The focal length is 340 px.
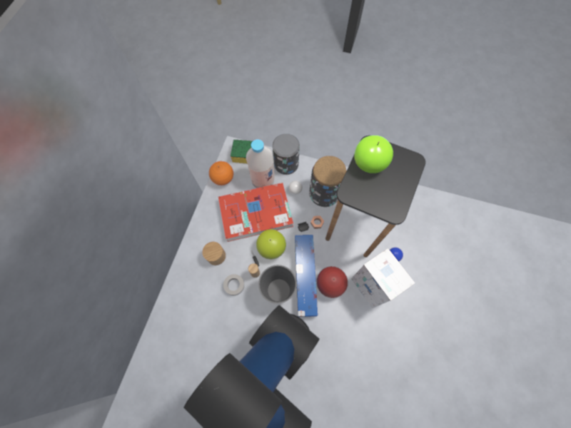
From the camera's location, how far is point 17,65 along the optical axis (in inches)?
23.72

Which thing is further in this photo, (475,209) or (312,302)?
(475,209)

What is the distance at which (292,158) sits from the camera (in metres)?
0.91

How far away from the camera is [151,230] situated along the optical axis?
1243 millimetres

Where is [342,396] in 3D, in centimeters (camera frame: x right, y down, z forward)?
(13.4, 42.6, 78.8)

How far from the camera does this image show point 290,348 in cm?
63.5

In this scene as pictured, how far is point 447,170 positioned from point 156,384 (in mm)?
1629

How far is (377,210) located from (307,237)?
0.925 ft

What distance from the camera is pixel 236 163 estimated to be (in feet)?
3.33

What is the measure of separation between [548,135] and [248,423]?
2.14 metres

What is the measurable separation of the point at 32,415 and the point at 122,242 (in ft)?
1.64

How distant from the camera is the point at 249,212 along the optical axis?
92.6 cm

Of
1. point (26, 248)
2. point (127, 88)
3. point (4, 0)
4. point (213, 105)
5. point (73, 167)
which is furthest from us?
point (213, 105)

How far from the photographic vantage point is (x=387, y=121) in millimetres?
1878

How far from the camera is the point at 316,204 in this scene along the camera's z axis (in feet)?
3.13

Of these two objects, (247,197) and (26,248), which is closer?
(26,248)

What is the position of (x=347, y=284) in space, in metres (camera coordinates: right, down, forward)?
(0.152, 0.173, 0.829)
